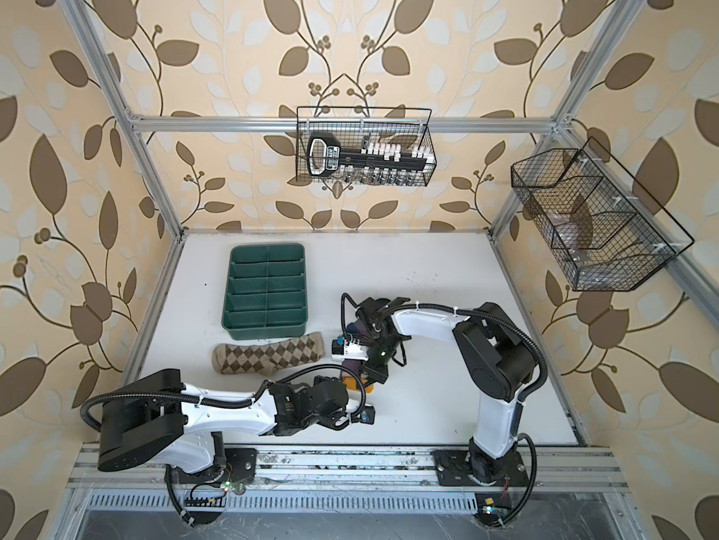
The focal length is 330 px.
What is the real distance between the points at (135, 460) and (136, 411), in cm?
6.1
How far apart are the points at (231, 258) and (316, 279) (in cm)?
28.5
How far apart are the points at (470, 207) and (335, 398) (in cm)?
88.8
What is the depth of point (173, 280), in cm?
110.8
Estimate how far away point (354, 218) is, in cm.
122.3
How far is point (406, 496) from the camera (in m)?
0.717
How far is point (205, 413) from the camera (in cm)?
47.3
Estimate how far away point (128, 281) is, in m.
0.959
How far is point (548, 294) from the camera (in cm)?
99.7
